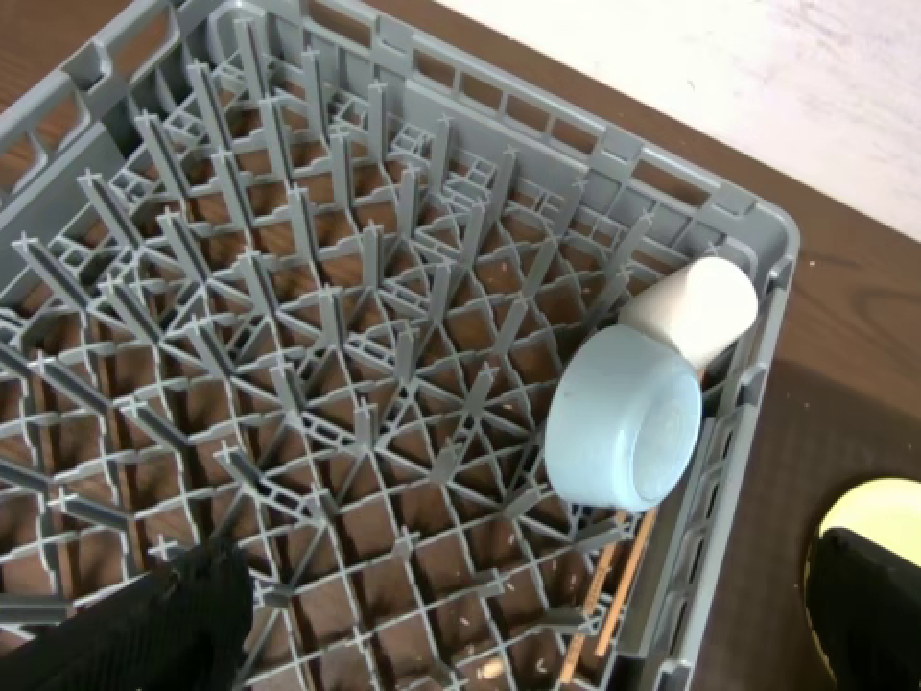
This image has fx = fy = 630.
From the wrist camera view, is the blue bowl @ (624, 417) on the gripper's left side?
No
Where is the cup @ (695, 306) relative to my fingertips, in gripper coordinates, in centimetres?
11.5 centimetres to the right, 8.6 centimetres down, 31.3 centimetres forward
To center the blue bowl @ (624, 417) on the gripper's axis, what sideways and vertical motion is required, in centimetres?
5.7 centimetres to the right, 11.6 centimetres down
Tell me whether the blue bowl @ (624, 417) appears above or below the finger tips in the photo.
Above
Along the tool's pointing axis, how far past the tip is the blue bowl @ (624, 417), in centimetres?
22.4 centimetres
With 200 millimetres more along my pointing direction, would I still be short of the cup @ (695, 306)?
Yes
